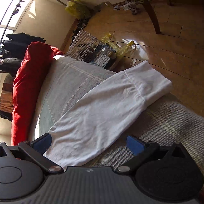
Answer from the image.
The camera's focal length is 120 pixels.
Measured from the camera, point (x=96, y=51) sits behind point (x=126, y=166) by 31.8 inches.
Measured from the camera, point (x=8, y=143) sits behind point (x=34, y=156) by 72.5 inches.
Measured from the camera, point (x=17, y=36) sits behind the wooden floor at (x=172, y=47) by 23.7 inches.
